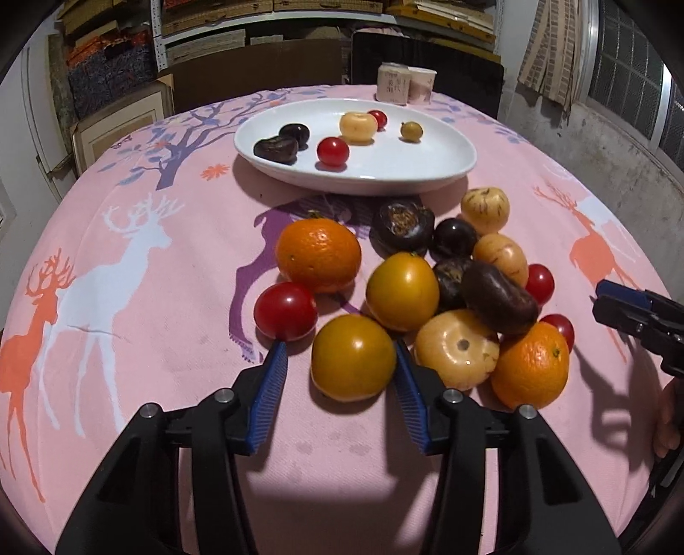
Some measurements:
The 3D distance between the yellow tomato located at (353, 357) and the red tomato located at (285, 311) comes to 3.8 cm.
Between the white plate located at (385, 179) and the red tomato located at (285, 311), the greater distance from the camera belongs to the white plate.
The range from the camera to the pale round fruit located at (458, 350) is 10.1 cm.
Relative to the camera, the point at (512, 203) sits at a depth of 22.7 cm.
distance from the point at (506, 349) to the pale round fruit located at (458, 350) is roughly 2.6 cm
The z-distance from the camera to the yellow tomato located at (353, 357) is 9.8 cm.
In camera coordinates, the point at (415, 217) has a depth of 16.6 cm.
